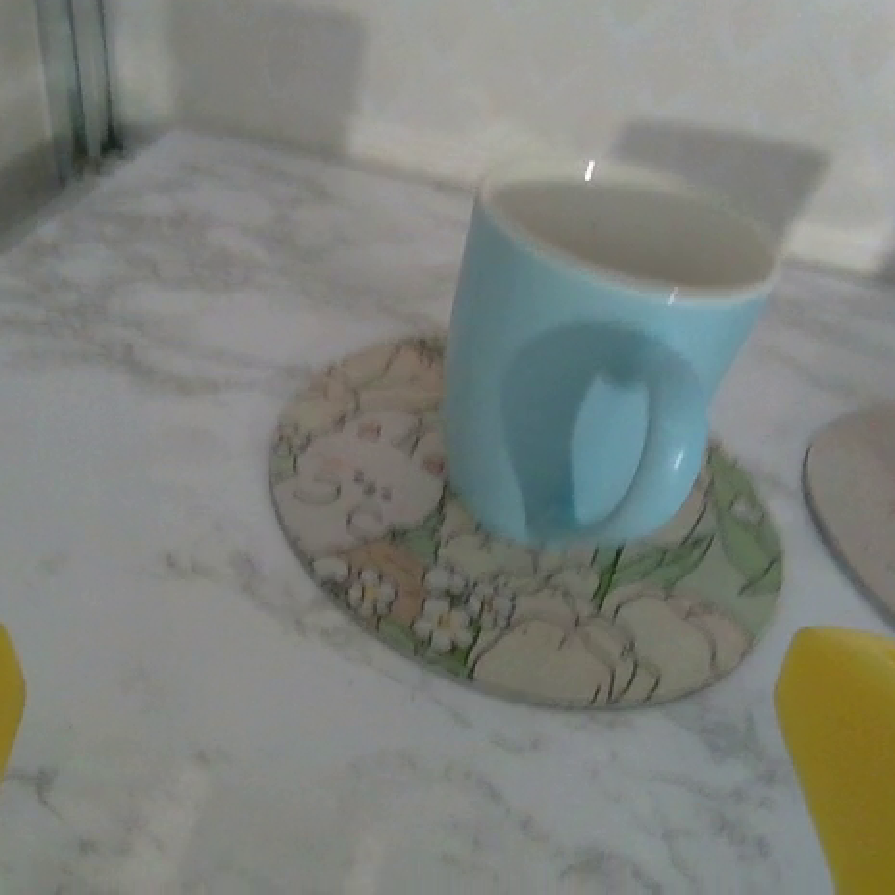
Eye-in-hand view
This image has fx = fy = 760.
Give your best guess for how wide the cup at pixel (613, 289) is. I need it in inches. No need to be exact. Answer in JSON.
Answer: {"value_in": 3}
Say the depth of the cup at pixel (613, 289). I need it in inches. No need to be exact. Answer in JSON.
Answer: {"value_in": 7}
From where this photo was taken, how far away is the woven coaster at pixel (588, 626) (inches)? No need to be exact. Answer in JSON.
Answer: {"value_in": 9}
